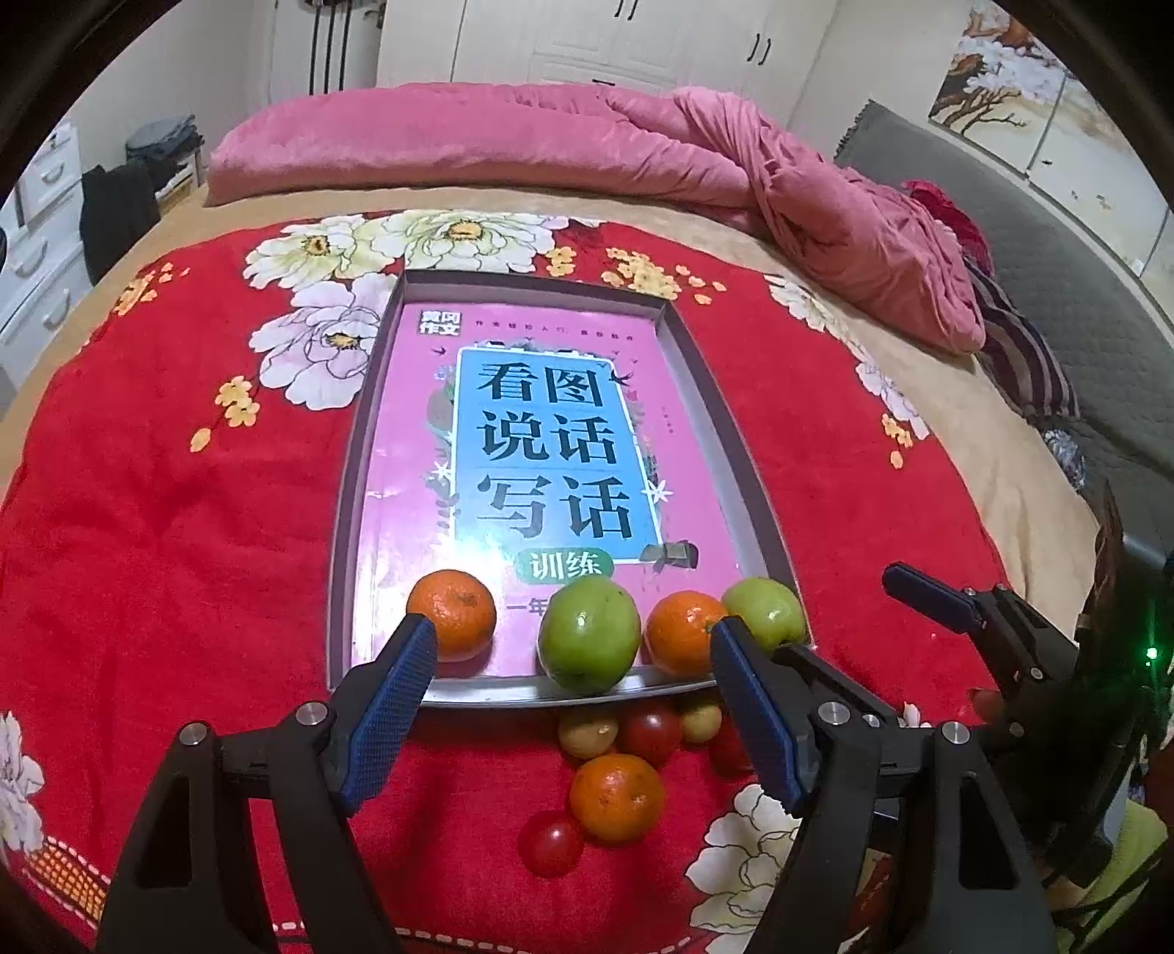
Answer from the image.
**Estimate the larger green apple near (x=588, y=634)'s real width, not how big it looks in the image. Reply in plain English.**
To fit around the larger green apple near (x=588, y=634), the fingers should spread 41 mm.

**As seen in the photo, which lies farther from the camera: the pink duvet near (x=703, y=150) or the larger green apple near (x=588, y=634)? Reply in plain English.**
In terms of distance to the camera, between the pink duvet near (x=703, y=150) and the larger green apple near (x=588, y=634) the larger belongs to the pink duvet.

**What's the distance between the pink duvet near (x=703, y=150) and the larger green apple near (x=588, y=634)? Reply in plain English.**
The real-world distance between the pink duvet near (x=703, y=150) and the larger green apple near (x=588, y=634) is approximately 831 mm.

